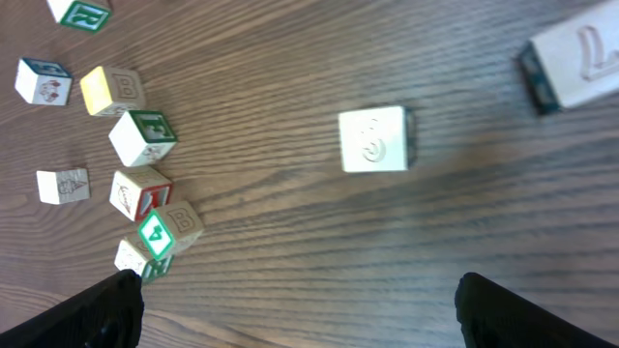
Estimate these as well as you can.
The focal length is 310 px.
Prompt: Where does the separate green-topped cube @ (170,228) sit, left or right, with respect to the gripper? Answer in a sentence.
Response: Relative to my fingers, the separate green-topped cube @ (170,228) is on my left.

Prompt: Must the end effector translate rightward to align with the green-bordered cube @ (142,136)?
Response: nope

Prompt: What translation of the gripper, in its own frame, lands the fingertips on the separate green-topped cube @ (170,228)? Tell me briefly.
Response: You'd move 9.7 cm left, 5.6 cm down and 11.2 cm forward.

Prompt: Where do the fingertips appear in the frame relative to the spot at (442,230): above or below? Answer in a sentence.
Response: In the frame, the fingertips are below the spot at (442,230).

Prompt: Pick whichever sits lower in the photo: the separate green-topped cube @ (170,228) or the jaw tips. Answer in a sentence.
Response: The jaw tips are lower in the photo.

